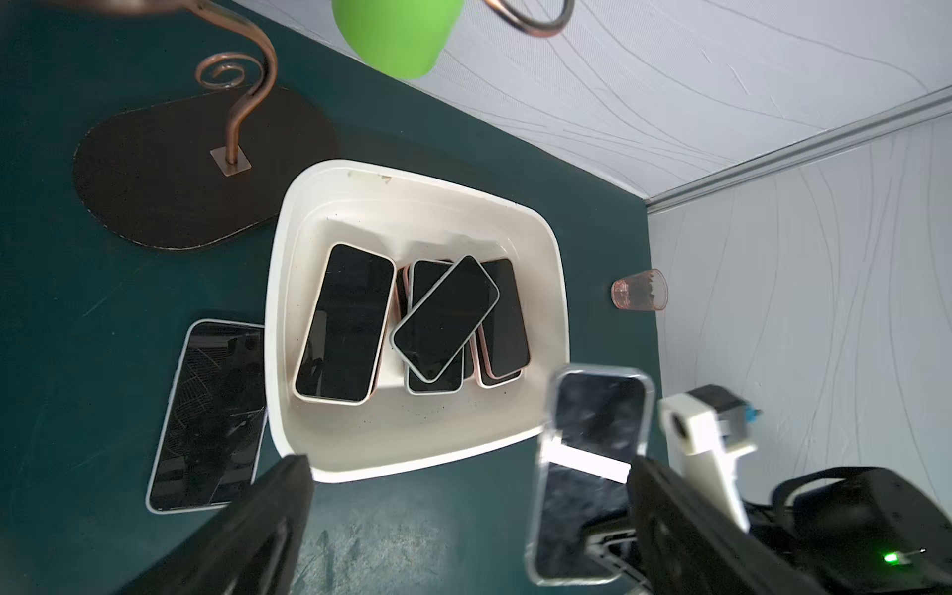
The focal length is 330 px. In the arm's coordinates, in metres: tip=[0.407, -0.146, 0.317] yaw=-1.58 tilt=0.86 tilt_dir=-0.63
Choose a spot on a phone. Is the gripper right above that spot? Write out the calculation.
Phone: pixel (216, 412)
Where the gripper would land: (311, 395)
Offset right in the image ≈ -0.072 m
Offset up in the image ≈ -0.012 m
Image right, in the arm's axes = (cos(yaw), sin(yaw)) = (cos(-1.58), sin(-1.58)) = (-0.009, -1.000)
Image up, in the arm's axes = (-sin(yaw), cos(yaw)) = (1.000, -0.009)
Move = offset right × image right + offset up × image up = -0.072 × (-0.009, -1.000) + (-0.012) × (1.000, -0.009) = (-0.011, 0.072) m
Goal = tip + move = (0.407, -0.146) + (-0.011, 0.072) = (0.396, -0.074) m
Length of the move = √((-0.011)² + 0.072²) = 0.073 m
Lined up (within 0.02 m)? 0.073 ≥ 0.02, so no
